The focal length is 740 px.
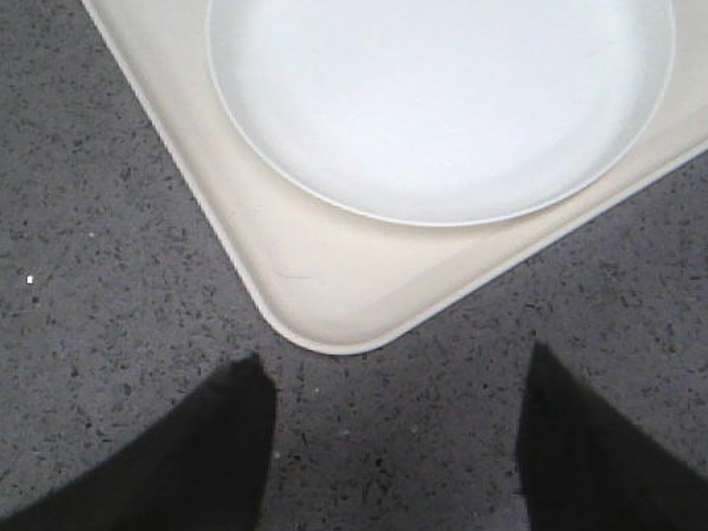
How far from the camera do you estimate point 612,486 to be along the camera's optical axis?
0.085 m

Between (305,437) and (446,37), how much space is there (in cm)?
17.3

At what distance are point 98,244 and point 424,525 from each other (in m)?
0.158

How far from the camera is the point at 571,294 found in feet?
0.884

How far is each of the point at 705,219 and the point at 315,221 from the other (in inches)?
5.82

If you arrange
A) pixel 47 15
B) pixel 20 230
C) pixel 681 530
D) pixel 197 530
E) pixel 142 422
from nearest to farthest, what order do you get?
pixel 681 530 → pixel 197 530 → pixel 142 422 → pixel 20 230 → pixel 47 15

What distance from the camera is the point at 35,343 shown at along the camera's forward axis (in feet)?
0.911

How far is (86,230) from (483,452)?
0.558 ft

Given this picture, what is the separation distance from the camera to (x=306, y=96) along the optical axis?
306 mm

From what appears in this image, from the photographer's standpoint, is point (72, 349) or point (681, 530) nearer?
point (681, 530)

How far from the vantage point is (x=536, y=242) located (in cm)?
27.3

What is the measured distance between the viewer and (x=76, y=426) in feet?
0.871

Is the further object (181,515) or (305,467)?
(305,467)

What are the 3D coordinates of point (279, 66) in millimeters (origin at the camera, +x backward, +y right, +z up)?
(-313, -31, 83)

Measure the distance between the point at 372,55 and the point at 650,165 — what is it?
0.398 ft

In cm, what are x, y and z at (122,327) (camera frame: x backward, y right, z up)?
(-27.8, -8.4, -2.2)

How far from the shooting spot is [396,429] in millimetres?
257

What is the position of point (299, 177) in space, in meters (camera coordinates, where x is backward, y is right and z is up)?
(-0.287, -0.021, 0.034)

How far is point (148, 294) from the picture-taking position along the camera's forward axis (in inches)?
11.10

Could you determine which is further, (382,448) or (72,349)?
(72,349)

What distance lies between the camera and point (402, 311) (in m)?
0.271

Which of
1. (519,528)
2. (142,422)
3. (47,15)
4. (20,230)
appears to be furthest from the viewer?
(47,15)

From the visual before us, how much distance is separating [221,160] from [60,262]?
0.233 feet
